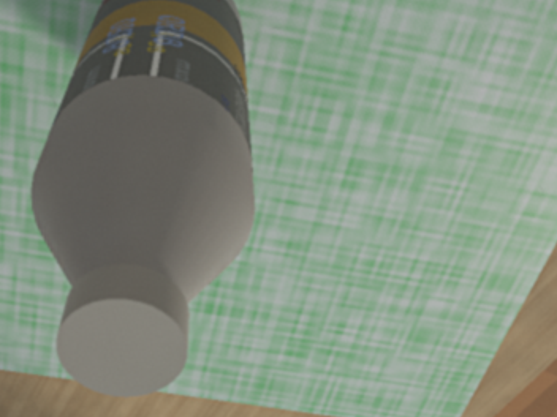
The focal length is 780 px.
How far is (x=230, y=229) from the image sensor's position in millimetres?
214

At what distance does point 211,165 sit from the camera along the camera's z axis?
0.209 m

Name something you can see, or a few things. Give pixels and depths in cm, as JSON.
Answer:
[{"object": "bottle", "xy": [146, 176], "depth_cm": 19.7}]

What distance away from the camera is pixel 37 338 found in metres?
0.432

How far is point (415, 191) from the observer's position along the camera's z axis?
1.299ft

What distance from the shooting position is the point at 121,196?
193 mm

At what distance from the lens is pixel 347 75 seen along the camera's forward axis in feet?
1.184

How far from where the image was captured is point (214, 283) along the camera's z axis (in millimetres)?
419

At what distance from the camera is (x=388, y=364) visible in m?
0.458
